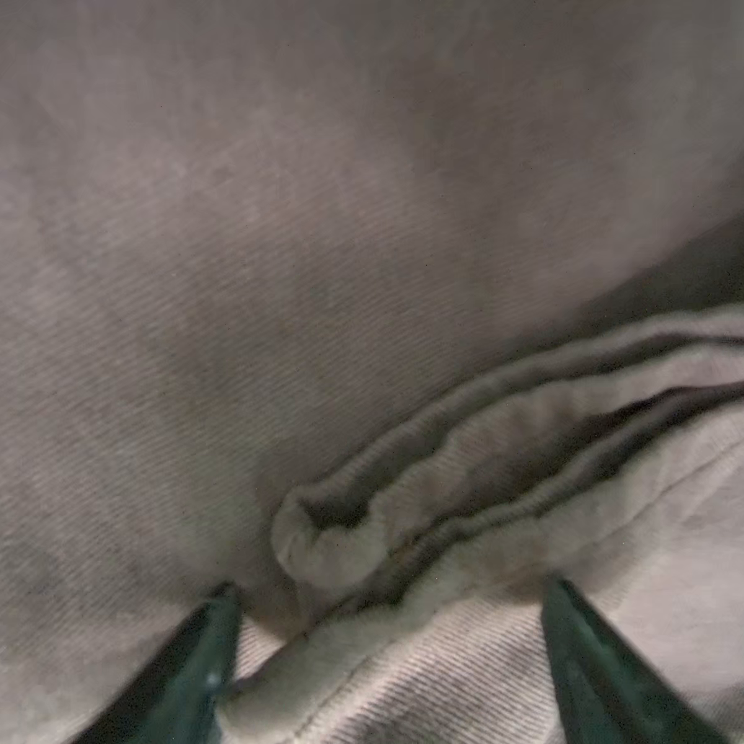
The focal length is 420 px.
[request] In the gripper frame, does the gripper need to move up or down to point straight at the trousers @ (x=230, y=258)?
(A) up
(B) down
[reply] A
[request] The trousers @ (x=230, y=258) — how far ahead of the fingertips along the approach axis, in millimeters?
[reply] 10 millimeters.
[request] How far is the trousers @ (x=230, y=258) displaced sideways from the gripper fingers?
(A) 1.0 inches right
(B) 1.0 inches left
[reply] B
